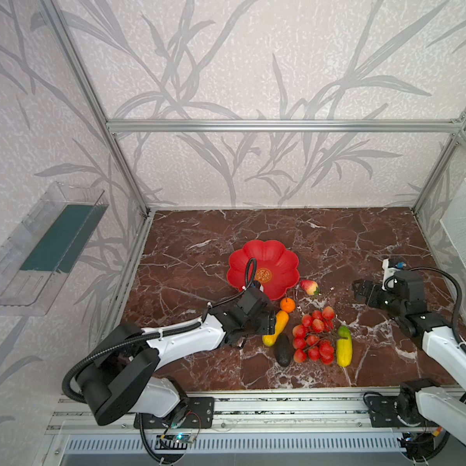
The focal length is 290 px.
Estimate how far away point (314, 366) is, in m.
0.836
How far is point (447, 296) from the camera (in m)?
0.980
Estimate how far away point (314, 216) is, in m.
1.215
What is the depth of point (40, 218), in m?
0.714
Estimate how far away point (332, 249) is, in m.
1.108
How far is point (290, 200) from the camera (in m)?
1.253
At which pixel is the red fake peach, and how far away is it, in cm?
(311, 287), 94.9 cm
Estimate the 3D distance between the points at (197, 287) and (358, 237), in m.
0.650
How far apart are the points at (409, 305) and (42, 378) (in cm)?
92.2
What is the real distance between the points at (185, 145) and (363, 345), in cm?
90.6
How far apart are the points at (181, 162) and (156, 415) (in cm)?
82.9
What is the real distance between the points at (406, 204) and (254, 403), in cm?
100.8
